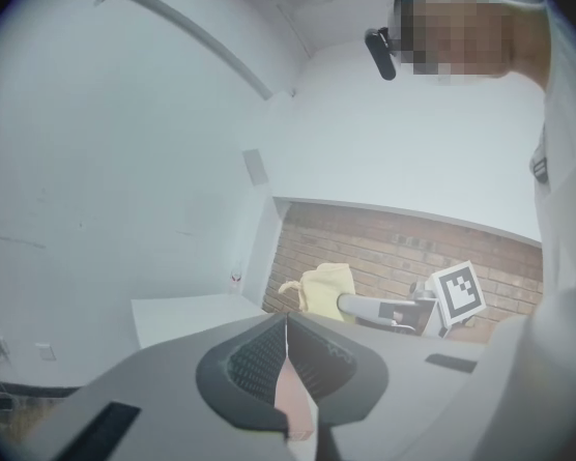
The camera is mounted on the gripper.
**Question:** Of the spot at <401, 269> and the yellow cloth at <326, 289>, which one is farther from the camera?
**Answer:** the spot at <401, 269>

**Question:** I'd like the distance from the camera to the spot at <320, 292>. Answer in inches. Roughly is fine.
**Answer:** 8 in

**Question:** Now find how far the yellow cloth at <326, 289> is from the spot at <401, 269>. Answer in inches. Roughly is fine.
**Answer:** 26 in

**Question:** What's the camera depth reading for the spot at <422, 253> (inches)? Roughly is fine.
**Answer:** 24 in

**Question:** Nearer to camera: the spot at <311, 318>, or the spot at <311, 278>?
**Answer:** the spot at <311, 318>

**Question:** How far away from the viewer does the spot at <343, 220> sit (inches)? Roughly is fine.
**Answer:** 34 in

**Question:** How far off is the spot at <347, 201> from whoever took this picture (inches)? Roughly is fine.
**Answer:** 28 in

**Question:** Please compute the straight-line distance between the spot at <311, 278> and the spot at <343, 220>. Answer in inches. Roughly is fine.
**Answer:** 28 in

